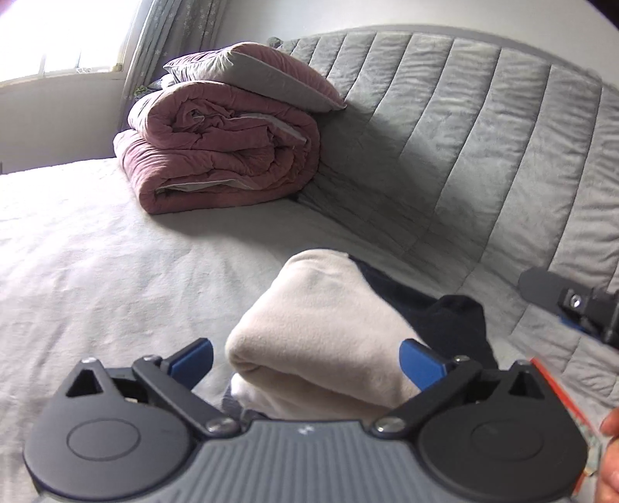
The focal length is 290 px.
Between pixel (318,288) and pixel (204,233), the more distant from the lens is pixel (204,233).
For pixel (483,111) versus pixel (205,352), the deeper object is pixel (483,111).
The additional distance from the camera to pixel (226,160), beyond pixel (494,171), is 6.4 in.
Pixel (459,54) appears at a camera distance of 20.0 in.
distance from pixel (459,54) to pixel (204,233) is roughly 30.4 in
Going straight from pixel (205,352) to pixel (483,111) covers 28.1 in.
